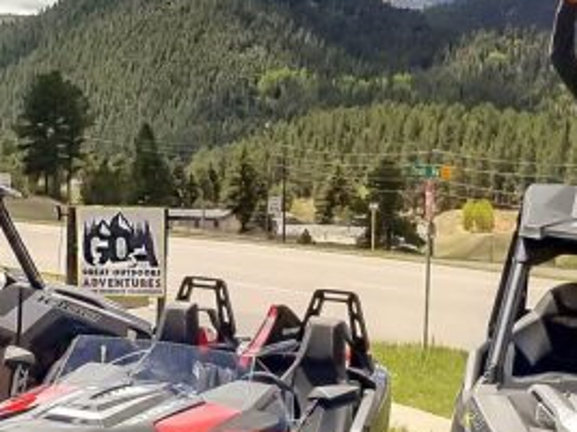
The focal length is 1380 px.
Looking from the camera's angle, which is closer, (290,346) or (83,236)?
(290,346)

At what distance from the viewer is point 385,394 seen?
7916 mm

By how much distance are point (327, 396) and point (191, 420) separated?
114cm

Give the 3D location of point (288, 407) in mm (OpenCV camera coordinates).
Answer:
(-3, 889, 6502)

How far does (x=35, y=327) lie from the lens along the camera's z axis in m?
8.73

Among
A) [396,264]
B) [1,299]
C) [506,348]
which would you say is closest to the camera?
[506,348]

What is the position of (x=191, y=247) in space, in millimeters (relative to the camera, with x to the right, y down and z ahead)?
(-4093, 1324, 58260)

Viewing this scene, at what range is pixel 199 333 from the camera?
7.20m

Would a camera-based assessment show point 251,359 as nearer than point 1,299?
Yes

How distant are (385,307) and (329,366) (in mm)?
24560

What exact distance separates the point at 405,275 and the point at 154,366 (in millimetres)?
38518

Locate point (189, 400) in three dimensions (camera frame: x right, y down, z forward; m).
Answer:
(-0.43, 0.79, 5.97)

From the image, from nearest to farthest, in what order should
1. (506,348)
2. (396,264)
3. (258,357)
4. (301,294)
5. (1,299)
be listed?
1. (506,348)
2. (258,357)
3. (1,299)
4. (301,294)
5. (396,264)

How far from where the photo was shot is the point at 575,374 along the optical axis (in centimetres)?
585

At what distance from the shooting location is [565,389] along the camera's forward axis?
5.35 metres

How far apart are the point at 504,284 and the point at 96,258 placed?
1014 cm

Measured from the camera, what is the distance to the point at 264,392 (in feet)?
20.6

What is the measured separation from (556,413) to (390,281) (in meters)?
36.5

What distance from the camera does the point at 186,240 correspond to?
66.0 meters

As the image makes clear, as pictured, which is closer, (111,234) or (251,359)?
(251,359)

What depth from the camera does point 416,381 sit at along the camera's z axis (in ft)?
54.8

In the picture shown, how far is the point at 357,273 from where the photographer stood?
148 ft

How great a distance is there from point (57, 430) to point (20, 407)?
0.45 meters
